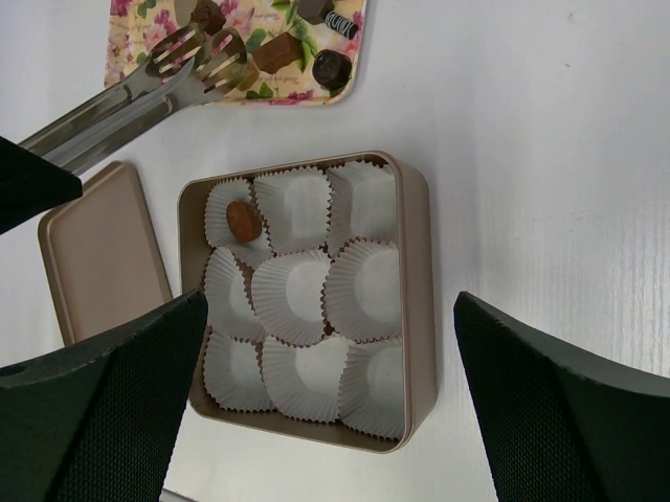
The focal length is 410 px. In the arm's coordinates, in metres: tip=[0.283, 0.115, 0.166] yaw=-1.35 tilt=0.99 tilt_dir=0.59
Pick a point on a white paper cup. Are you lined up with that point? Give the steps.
White paper cup: at (371, 384)
Spot straight below the gripper: (426, 282)
Error right in the image ≈ -0.049 m
Error up in the image ≈ -0.076 m
Image right, in the arm's axes = (cos(yaw), sin(yaw)) = (cos(-1.35), sin(-1.35)) = (0.219, -0.976)
Image up, in the arm's axes = (-sin(yaw), cos(yaw)) = (0.976, 0.219)
Move = error right · image right + error up · image up = -0.049 · (0.219, -0.976) + (-0.076) · (0.976, 0.219) = (-0.085, 0.031) m
Target = tip + move = (0.283, 0.115) + (-0.085, 0.031) = (0.198, 0.146) m
Length of the move = √((-0.085)² + 0.031²) = 0.090 m
Lined up (within 0.02 m)? 0.090 ≥ 0.02, so no
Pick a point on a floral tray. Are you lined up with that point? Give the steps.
Floral tray: at (140, 23)
Spot straight below the gripper: (426, 282)
Error right in the image ≈ -0.300 m
Error up in the image ≈ 0.253 m
Image right, in the arm's axes = (cos(yaw), sin(yaw)) = (cos(-1.35), sin(-1.35)) = (0.219, -0.976)
Image up, in the arm's axes = (-sin(yaw), cos(yaw)) = (0.976, 0.219)
Move = error right · image right + error up · image up = -0.300 · (0.219, -0.976) + 0.253 · (0.976, 0.219) = (0.181, 0.348) m
Target = tip + move = (0.283, 0.115) + (0.181, 0.348) = (0.464, 0.463) m
Length of the move = √(0.181² + 0.348²) = 0.392 m
Lined up (within 0.02 m)? 0.392 ≥ 0.02, so no
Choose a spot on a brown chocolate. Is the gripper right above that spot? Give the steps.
Brown chocolate: at (277, 52)
Spot straight below the gripper: (426, 282)
Error right in the image ≈ -0.117 m
Error up in the image ≈ 0.174 m
Image right, in the arm's axes = (cos(yaw), sin(yaw)) = (cos(-1.35), sin(-1.35)) = (0.219, -0.976)
Image up, in the arm's axes = (-sin(yaw), cos(yaw)) = (0.976, 0.219)
Move = error right · image right + error up · image up = -0.117 · (0.219, -0.976) + 0.174 · (0.976, 0.219) = (0.144, 0.152) m
Target = tip + move = (0.283, 0.115) + (0.144, 0.152) = (0.427, 0.267) m
Length of the move = √(0.144² + 0.152²) = 0.209 m
Lined up (within 0.02 m)? 0.209 ≥ 0.02, so no
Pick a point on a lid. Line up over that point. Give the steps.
Lid: at (103, 264)
Spot straight below the gripper: (426, 282)
Error right in the image ≈ -0.377 m
Error up in the image ≈ 0.007 m
Image right, in the arm's axes = (cos(yaw), sin(yaw)) = (cos(-1.35), sin(-1.35)) = (0.219, -0.976)
Image up, in the arm's axes = (-sin(yaw), cos(yaw)) = (0.976, 0.219)
Move = error right · image right + error up · image up = -0.377 · (0.219, -0.976) + 0.007 · (0.976, 0.219) = (-0.076, 0.369) m
Target = tip + move = (0.283, 0.115) + (-0.076, 0.369) = (0.207, 0.484) m
Length of the move = √((-0.076)² + 0.369²) = 0.377 m
Lined up before moving (within 0.02 m)? 0.377 ≥ 0.02, so no
